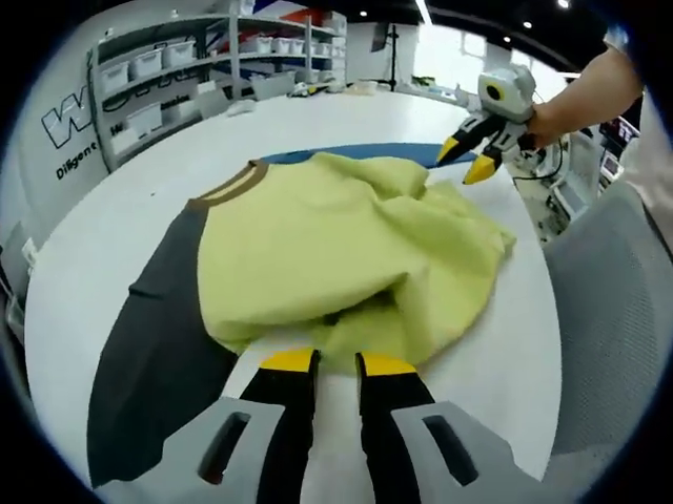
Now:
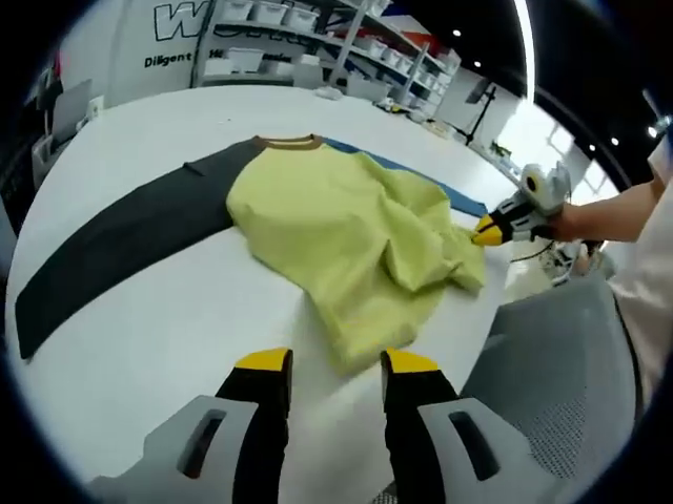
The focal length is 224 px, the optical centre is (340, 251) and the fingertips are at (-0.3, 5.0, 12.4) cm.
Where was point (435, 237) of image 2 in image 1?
[465, 221]
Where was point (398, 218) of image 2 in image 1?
[414, 221]
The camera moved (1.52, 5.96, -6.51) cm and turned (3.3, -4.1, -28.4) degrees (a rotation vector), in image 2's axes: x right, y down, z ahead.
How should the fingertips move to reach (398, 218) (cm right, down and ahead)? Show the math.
Same point in image 1: (414, 221)
Lens distortion: small
Without the rotation = (414, 221) rotated by (-3.3, 4.1, 28.4) degrees = (434, 277)
Disparity in y = 277 - 218 = 59 px
Pixels from centre = 277 - 251 = 26 px
Depth = (focal length * move down - pixels from centre * move ahead) / disparity = (224 * 5.96 - 26 * (-6.51)) / 59 = (1335.04 - (-169.26)) / 59 = 1504.3 / 59 = 25.5 cm
Right of the camera: about 6.8 cm
Down from the camera: about -3.9 cm
Offset = (right, down, depth) - fingertips = (6.8, -3.9, 25.5) - (-0.3, 5.0, 12.4) = (7.1, -8.9, 13.1) cm
Between the fingers? no
